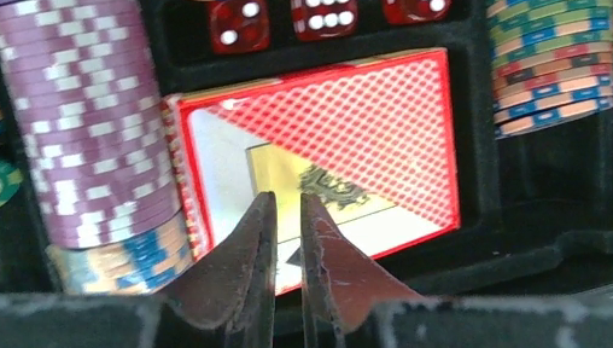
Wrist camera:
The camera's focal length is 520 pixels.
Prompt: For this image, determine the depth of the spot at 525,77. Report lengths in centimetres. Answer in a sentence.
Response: The spot at 525,77 sits about 16.6 centimeters away.

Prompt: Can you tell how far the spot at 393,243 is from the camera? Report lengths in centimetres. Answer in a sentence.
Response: I'd say 18.1 centimeters.

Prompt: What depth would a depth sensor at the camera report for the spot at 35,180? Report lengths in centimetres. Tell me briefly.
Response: Close to 14.4 centimeters.

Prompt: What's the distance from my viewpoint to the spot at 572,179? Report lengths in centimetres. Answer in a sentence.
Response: The depth is 20.4 centimeters.

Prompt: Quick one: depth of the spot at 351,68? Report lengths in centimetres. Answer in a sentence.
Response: It's about 16.2 centimeters away.

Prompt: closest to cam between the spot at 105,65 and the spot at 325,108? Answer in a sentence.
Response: The spot at 105,65 is nearer.

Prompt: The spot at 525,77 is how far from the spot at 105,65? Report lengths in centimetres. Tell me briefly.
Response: Roughly 12.8 centimeters in a straight line.

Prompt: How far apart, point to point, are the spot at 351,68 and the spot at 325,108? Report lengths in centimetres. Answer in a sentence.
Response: It comes to 1.5 centimeters.

